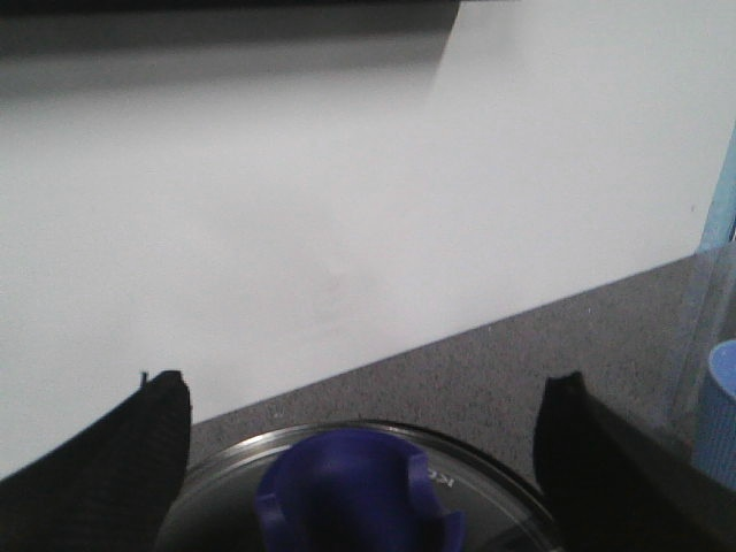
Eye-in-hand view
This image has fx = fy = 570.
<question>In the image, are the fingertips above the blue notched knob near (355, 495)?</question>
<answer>Yes.</answer>
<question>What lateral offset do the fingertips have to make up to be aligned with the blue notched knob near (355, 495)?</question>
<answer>From here, 0.3 cm left.</answer>
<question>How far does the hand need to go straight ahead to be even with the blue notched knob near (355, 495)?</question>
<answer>4.3 cm more.</answer>
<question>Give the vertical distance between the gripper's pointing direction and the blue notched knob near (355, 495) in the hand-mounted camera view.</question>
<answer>That's 6.1 cm down, gripper frame.</answer>
